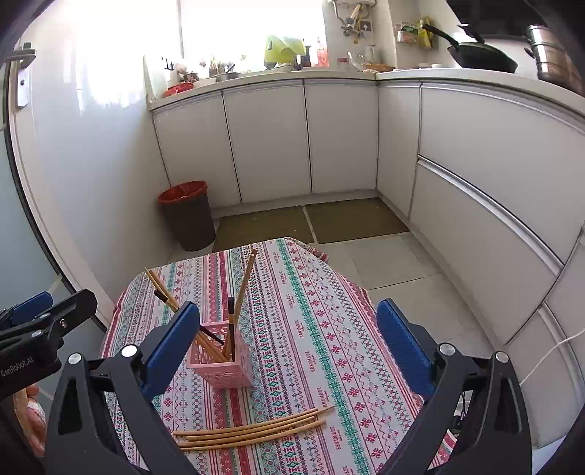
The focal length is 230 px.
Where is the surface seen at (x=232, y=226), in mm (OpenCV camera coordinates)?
(-315, -83, 1238)

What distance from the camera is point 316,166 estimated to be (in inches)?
46.75

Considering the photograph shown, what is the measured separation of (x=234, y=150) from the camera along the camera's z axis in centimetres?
108.6

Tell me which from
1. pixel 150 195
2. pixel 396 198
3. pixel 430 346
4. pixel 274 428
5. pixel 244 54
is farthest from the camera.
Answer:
pixel 244 54

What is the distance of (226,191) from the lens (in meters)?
1.220

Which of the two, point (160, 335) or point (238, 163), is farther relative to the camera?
point (238, 163)

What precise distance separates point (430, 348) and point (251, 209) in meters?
1.298

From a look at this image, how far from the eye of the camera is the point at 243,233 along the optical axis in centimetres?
117.8

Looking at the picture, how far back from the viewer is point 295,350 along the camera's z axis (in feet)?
1.189

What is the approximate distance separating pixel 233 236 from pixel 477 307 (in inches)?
45.63

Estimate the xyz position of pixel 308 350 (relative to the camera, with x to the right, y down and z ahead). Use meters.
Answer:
(0.034, 0.191, 0.361)

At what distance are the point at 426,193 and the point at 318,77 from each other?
0.753 metres

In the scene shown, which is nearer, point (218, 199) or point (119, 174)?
point (119, 174)

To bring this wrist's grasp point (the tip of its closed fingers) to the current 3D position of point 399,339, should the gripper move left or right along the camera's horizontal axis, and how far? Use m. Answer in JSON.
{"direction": "right", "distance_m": 0.047}

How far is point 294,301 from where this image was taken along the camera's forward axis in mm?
458

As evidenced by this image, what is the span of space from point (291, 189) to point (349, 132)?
46.5cm

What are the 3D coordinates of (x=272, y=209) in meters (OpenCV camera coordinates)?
(-0.100, -0.191, 1.341)

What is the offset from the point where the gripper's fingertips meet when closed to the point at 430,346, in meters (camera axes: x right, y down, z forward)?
(0.054, 0.004, -0.061)

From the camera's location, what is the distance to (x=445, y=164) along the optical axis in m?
0.631

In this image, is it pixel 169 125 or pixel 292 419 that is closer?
pixel 292 419

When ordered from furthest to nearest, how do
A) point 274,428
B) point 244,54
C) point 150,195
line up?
1. point 244,54
2. point 150,195
3. point 274,428

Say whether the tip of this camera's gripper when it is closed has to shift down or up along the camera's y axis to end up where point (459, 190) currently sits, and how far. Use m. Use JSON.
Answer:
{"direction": "up", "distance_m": 0.210}

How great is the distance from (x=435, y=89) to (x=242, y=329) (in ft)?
3.129

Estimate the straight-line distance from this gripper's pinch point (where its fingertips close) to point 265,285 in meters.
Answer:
0.378

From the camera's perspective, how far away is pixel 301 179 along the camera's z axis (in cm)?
122.7

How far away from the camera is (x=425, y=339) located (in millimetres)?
72

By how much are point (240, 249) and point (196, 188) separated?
689mm
